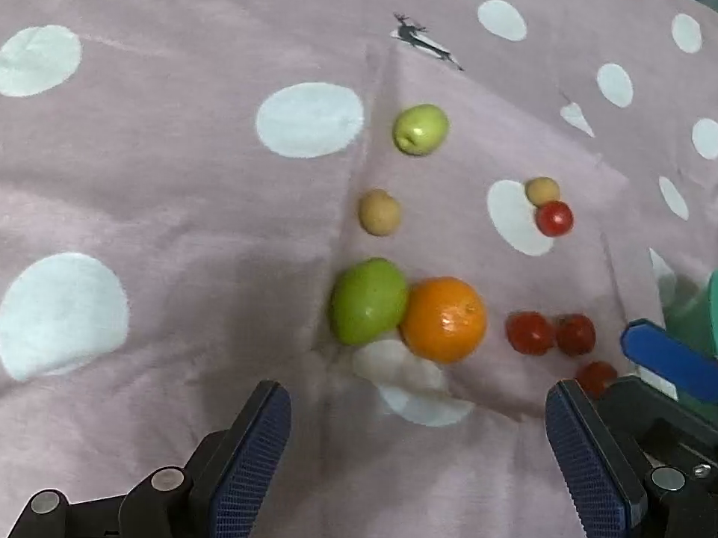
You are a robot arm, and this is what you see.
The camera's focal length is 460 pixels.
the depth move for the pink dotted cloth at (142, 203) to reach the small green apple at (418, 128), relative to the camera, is farther
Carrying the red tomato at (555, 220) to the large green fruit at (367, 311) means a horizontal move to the left in the frame.
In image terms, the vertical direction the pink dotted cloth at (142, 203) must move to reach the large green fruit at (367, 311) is down.
